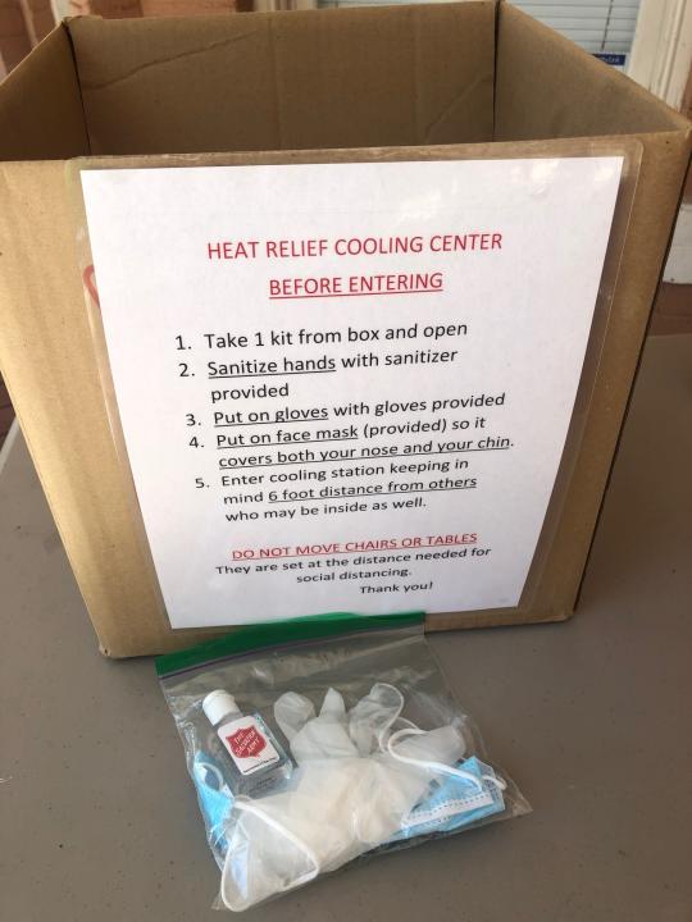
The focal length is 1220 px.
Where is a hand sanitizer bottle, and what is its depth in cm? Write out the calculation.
Location: (246, 745)
Opposite edges: (210, 692), (272, 786)
Size in pixels = sqrt((272 - 210)^2 + (786 - 692)^2) = 113 px
Physical size ≈ 6.4 cm
Depth = focal length * physical size / size in pixels = 1220 * 6.4 / 113 = 69.1 cm
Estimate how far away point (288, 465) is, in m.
0.693
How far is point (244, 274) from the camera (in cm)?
61.7
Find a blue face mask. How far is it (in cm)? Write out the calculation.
Location: (420, 821)
Opposite edges: (197, 798), (502, 803)
Size in pixels = sqrt((502 - 197)^2 + (803 - 798)^2) = 305 px
Physical size ≈ 16.7 cm
Depth = focal length * physical size / size in pixels = 1220 * 16.7 / 305 = 66.8 cm
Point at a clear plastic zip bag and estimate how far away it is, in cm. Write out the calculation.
Location: (326, 749)
Opposite edges: (182, 736), (508, 775)
Size in pixels = sqrt((508 - 182)^2 + (775 - 736)^2) = 328 px
Physical size ≈ 18.6 cm
Depth = focal length * physical size / size in pixels = 1220 * 18.6 / 328 = 69.2 cm
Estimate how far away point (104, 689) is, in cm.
75.2
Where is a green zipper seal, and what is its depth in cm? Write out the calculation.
Location: (281, 635)
Opposite edges: (155, 661), (424, 612)
Size in pixels = sqrt((424 - 155)^2 + (661 - 612)^2) = 273 px
Physical size ≈ 17.3 cm
Depth = focal length * physical size / size in pixels = 1220 * 17.3 / 273 = 77.3 cm
